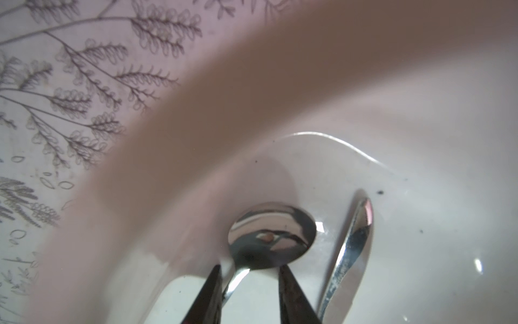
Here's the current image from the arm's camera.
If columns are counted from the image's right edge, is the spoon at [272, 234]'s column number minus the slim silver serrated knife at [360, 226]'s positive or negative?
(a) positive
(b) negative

(a)

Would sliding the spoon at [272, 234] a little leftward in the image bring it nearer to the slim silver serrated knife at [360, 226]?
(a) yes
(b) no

(b)

